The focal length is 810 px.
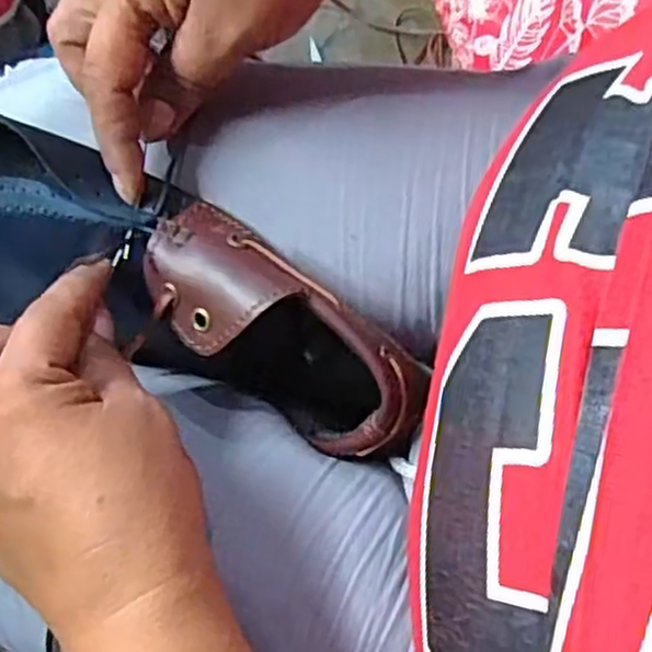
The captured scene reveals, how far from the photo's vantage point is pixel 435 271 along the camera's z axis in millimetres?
322

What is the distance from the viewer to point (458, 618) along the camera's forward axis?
0.705 feet

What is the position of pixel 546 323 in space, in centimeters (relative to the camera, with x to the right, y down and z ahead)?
(5.6, 0.0, 21.0)

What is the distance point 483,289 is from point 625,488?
93 mm

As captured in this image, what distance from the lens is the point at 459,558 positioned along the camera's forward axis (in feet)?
0.709

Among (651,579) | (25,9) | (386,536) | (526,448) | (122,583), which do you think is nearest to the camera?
(651,579)

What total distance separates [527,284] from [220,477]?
13.9cm

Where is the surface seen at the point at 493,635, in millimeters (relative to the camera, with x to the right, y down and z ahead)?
(42, 78, 205)

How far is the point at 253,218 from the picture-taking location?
0.321 m

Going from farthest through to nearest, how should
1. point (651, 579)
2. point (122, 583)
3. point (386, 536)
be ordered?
1. point (386, 536)
2. point (122, 583)
3. point (651, 579)

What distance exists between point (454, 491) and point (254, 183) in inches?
6.17

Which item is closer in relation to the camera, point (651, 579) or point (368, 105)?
point (651, 579)

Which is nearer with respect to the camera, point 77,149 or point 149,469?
point 149,469

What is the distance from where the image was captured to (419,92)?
1.103ft

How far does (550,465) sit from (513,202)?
8.0cm

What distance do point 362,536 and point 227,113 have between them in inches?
6.79

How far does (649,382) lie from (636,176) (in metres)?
0.079

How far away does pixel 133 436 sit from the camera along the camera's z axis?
247 millimetres

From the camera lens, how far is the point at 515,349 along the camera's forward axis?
0.216 m

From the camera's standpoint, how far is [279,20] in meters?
0.282

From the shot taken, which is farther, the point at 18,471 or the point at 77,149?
the point at 77,149

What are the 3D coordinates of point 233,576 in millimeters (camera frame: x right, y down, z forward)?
(-32, 89, 282)

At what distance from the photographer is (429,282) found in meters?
0.323
